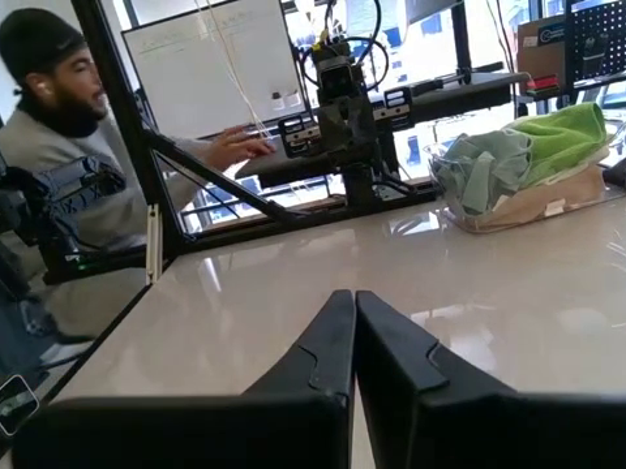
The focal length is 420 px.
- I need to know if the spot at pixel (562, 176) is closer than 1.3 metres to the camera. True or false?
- true
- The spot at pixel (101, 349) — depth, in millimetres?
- 524 millimetres.
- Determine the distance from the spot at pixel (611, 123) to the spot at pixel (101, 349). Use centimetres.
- 74 centimetres
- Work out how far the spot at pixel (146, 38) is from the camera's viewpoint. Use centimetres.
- Its depth is about 286 centimetres.
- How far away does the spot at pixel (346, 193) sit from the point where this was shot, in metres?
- Maybe 0.77 metres.
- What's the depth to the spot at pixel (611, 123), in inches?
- Close to 22 inches.
